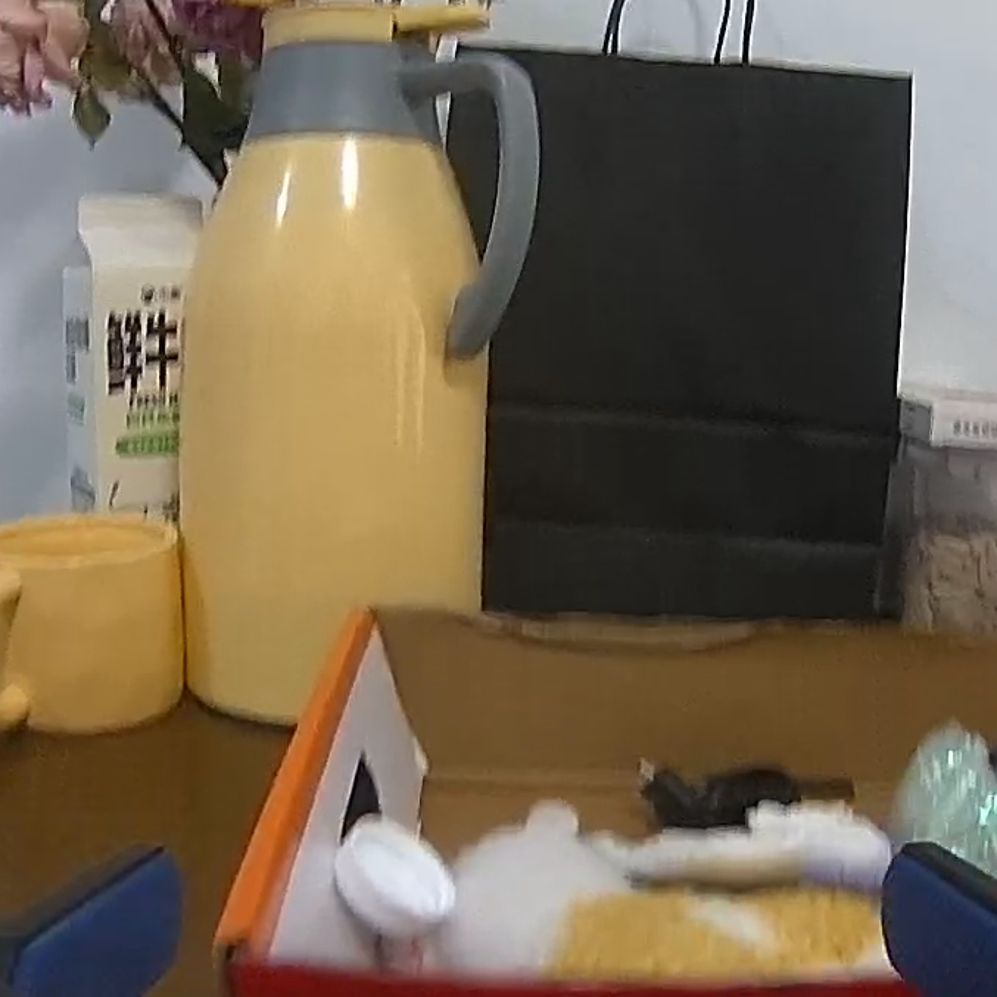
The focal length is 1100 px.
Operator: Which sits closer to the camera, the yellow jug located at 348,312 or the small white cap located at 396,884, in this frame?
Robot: The small white cap.
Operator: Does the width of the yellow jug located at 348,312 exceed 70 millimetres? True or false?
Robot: True.
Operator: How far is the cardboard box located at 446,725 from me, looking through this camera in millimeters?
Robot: About 409 millimetres.
